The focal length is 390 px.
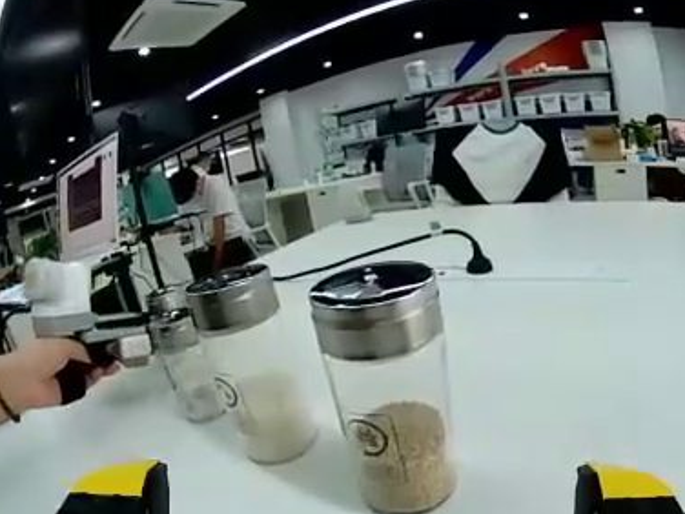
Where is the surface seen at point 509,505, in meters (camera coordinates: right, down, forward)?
(0.082, 0.123, 0.149)

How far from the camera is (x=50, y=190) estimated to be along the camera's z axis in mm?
4612

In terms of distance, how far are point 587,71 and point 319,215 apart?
3593 mm

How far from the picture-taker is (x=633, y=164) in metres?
1.976

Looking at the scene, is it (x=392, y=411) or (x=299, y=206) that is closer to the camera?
(x=392, y=411)

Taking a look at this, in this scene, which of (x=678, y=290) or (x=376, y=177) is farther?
(x=376, y=177)

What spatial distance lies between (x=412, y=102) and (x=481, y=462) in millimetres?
3956

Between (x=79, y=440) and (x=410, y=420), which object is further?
(x=79, y=440)

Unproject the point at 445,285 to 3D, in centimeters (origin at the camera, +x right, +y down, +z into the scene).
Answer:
(13.0, 3.5, 47.5)

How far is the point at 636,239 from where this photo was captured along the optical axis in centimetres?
49.6

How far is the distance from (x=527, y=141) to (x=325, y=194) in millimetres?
2514

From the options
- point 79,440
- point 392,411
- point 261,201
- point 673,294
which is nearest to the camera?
point 392,411

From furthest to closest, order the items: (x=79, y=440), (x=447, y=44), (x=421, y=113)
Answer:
(x=447, y=44) → (x=421, y=113) → (x=79, y=440)

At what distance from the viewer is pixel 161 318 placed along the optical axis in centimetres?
28.2

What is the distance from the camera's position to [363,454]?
159mm

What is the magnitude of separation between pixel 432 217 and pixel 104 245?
30.64 inches

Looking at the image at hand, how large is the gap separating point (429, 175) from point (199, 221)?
1980 mm

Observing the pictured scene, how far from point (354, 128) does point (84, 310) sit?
564.9cm

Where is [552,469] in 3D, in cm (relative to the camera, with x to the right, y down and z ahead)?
(11.3, 11.3, 16.2)

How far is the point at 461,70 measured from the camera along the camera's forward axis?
15.475 feet

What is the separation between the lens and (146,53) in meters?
3.114

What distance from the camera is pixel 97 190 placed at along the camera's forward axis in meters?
0.705

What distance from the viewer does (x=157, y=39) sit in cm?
273.4
